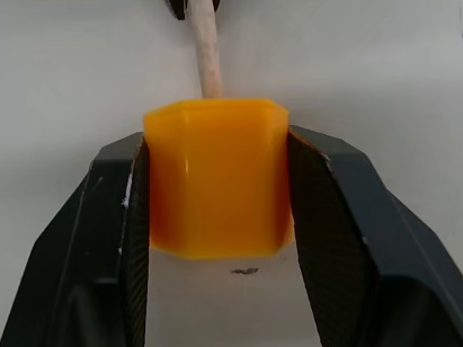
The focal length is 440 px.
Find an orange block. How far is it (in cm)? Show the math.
Pixel: (217, 151)
Edge pixels: (214, 99), (222, 256)
Apparent size = sqrt((222 - 214)^2 + (256 - 99)^2) = 157 px
Actual size: about 3.1 cm
Distance from the camera = focal length * actual size / apparent size = 440 * 3.1 / 157 = 8.7 cm
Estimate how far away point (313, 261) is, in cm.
7.8
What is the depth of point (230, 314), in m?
0.096
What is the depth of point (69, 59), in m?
0.113
